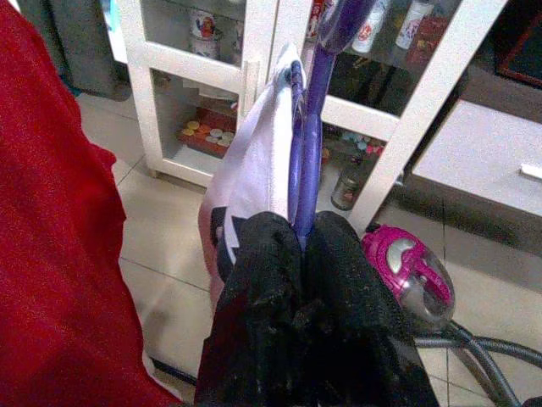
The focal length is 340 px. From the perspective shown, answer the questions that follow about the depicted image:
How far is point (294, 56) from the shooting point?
16.0cm

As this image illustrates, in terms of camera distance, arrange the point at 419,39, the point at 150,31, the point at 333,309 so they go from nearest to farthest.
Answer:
the point at 333,309 → the point at 419,39 → the point at 150,31

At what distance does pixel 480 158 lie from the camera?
2.312ft

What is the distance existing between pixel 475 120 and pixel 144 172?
85.5 centimetres

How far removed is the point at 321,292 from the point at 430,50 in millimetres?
654

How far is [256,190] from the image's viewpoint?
131 millimetres

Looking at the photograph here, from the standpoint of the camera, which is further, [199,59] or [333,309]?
[199,59]

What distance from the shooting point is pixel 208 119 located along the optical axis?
101.8 cm

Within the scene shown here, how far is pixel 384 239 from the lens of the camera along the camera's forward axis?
82.2 centimetres

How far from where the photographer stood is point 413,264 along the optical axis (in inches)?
30.92

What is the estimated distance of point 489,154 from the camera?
0.69 metres

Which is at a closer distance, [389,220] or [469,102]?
[469,102]

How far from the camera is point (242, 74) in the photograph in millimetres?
704

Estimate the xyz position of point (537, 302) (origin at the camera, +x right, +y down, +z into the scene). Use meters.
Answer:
(0.759, 0.290, 0.962)

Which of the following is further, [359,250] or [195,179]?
[195,179]

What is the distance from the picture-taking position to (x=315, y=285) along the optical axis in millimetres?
72

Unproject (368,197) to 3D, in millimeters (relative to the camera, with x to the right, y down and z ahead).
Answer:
(239, -8, 830)

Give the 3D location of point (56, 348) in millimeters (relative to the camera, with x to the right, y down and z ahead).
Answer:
(-88, 61, 138)

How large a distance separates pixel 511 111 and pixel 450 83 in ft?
0.42

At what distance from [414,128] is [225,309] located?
0.70 m

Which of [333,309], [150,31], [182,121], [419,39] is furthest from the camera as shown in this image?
[182,121]

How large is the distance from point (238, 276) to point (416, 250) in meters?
0.83
